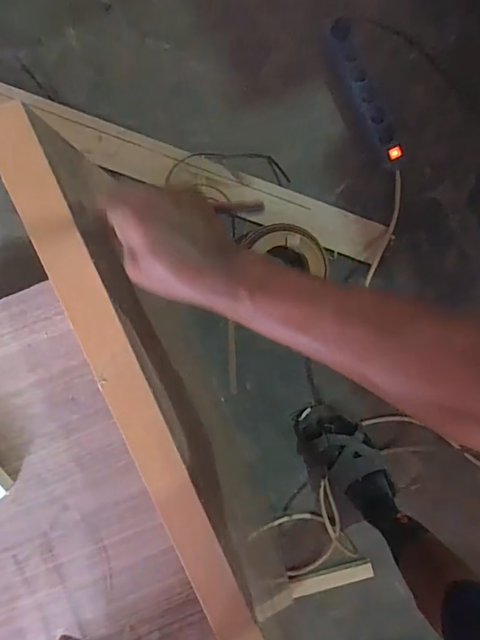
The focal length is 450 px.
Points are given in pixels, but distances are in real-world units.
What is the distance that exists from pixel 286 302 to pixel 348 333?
0.160ft

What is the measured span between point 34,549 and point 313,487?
63.7 centimetres

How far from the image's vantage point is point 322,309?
315mm

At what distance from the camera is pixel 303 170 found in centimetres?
91.6

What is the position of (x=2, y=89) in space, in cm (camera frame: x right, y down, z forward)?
(-44.7, -43.4, 85.2)

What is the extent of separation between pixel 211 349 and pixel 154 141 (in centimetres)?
43.1

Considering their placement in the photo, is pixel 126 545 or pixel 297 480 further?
pixel 297 480

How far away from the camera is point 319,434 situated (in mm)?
940

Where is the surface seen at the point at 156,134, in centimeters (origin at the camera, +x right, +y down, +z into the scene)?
(-16.6, -36.8, 90.0)

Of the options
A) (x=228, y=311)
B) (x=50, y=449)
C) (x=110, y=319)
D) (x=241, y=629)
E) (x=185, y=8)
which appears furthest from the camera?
(x=185, y=8)

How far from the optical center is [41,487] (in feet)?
1.51

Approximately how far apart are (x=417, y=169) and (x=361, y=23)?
0.31 m

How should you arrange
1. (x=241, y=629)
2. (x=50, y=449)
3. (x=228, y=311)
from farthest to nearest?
(x=50, y=449) → (x=241, y=629) → (x=228, y=311)

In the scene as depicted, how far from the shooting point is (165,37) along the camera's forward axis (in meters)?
0.89

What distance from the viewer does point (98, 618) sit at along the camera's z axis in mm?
486

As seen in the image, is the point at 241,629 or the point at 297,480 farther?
the point at 297,480

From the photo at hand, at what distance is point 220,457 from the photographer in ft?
3.16

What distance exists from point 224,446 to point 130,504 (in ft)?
1.66

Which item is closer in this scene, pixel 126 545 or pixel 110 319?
pixel 110 319

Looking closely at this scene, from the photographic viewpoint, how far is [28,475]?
45.7 centimetres

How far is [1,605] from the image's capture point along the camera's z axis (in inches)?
18.67

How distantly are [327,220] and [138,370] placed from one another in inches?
25.27

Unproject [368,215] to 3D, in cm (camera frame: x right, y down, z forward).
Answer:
(26.4, -21.4, 93.2)
